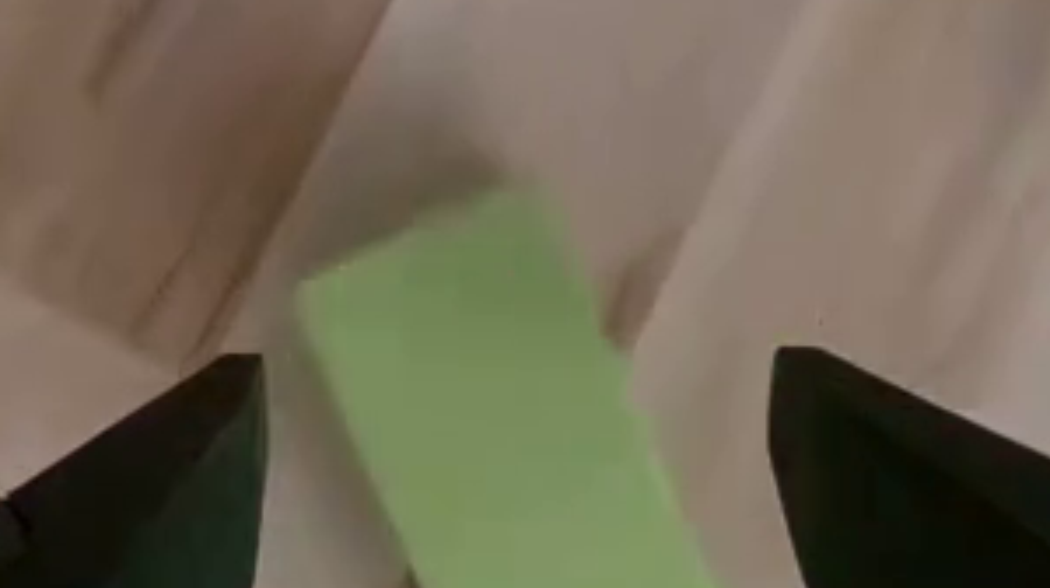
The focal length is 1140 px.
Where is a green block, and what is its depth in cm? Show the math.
Pixel: (477, 372)
Endpoints: (399, 536), (645, 425)
Span in pixels = sqrt((645 - 399)^2 + (536 - 425)^2) = 270 px
True span: about 2.9 cm
Distance = focal length * true span / span in pixels = 1140 * 2.9 / 270 = 12.2 cm
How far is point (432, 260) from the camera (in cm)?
12.0
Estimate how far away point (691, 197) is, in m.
0.137
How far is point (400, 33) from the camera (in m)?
0.133
